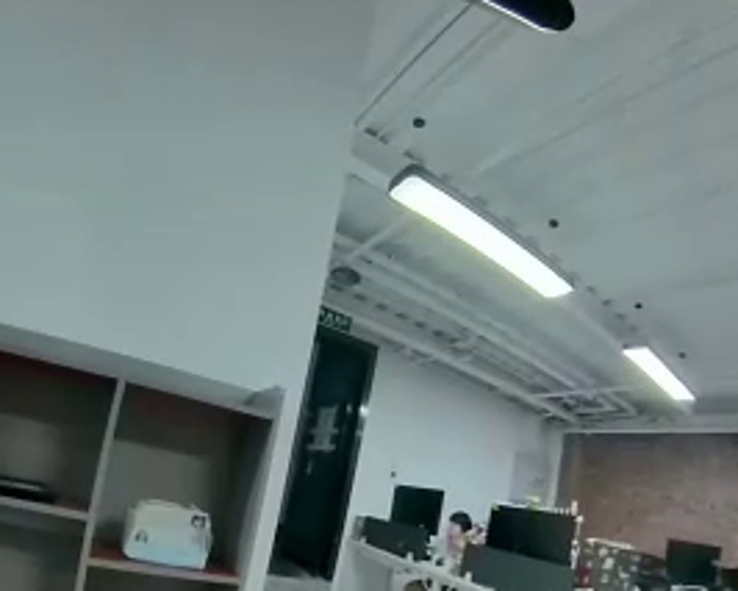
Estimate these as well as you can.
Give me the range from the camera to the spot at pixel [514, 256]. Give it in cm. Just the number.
219.9
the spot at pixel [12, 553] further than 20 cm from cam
Yep.
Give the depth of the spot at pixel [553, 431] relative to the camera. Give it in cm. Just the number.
540.6
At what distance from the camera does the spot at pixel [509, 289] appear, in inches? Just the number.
131.4
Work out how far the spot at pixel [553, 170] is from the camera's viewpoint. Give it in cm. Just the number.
226.8
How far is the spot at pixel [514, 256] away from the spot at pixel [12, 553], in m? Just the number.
2.269
